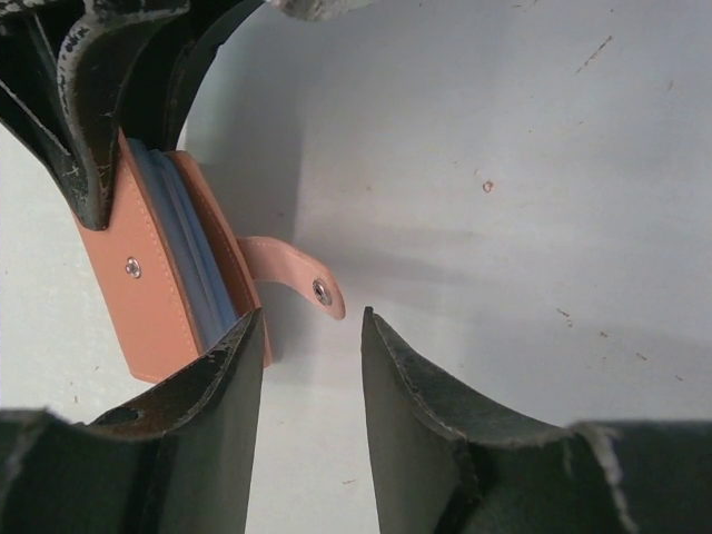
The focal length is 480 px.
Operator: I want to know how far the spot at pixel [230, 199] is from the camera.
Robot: 21.3cm.
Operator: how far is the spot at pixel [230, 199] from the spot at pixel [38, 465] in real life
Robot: 19.1cm.
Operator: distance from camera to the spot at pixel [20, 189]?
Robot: 23.7cm.
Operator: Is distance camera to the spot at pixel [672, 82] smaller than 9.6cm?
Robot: No.
